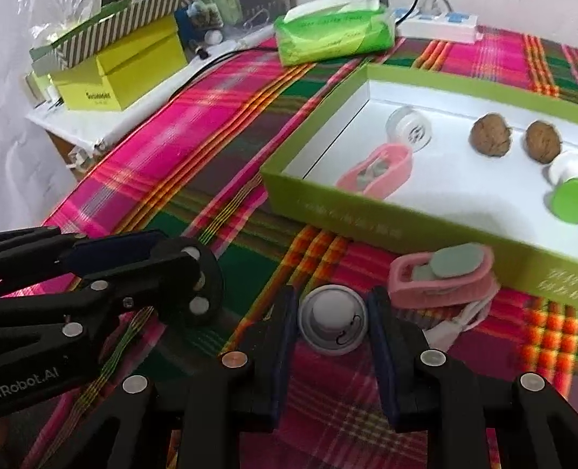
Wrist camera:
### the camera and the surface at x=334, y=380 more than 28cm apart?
No.

